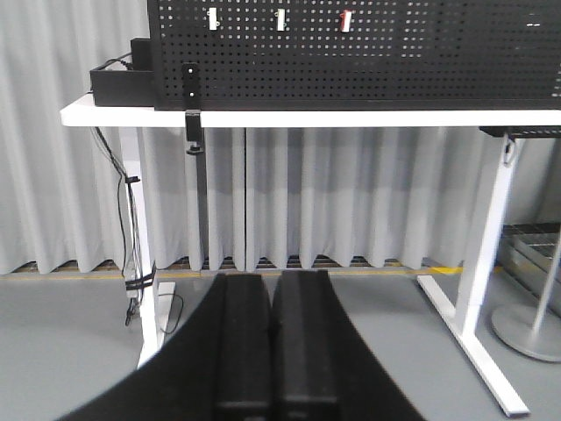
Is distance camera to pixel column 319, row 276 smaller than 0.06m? No
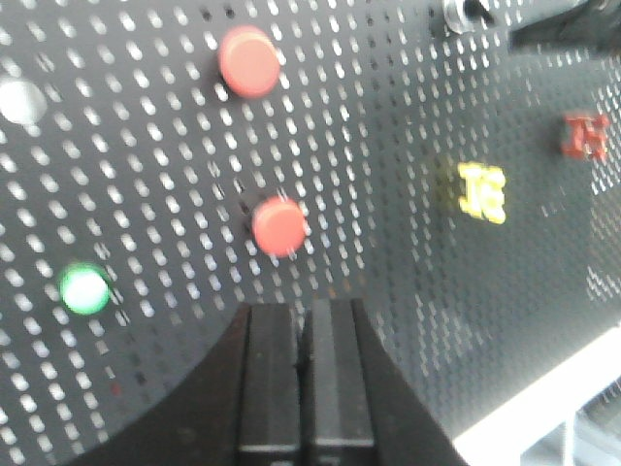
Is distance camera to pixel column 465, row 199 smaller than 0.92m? Yes
